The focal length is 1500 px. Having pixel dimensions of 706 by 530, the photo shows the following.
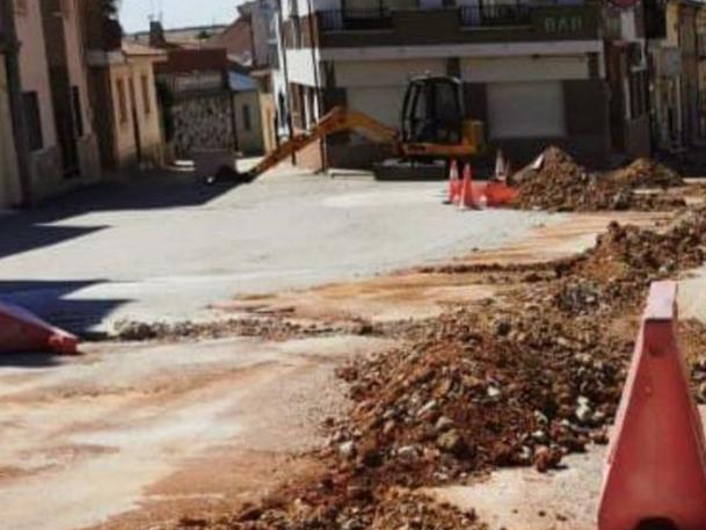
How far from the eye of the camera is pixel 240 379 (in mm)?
10610

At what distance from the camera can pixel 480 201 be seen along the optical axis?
27.1 metres

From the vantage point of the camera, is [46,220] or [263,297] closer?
[263,297]

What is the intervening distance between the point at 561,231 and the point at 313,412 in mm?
12991

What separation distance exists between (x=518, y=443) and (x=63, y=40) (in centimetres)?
3292

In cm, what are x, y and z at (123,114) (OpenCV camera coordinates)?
(-706, -465, 4713)

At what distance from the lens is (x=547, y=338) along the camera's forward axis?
36.0ft

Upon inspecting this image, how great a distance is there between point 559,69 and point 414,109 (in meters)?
4.96

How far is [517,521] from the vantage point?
7192 mm

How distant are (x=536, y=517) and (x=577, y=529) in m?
0.28

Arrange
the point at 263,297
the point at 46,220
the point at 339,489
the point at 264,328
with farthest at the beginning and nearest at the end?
the point at 46,220
the point at 263,297
the point at 264,328
the point at 339,489

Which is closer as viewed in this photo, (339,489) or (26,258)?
(339,489)

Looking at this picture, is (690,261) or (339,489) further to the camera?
(690,261)

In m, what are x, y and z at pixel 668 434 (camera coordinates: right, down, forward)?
(1.40, 0.75, 6.60)

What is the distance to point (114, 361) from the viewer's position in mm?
11532

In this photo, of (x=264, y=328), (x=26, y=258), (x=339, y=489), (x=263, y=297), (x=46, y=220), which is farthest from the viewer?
(x=46, y=220)

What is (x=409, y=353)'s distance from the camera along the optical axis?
10.3 meters

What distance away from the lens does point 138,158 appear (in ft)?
161

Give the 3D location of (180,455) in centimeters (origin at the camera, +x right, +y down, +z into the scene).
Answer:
(-98, 108, 861)

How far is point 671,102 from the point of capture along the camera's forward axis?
53826mm

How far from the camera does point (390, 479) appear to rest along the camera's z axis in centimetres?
788

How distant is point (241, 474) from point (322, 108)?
1286 inches

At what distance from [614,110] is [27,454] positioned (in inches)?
1270
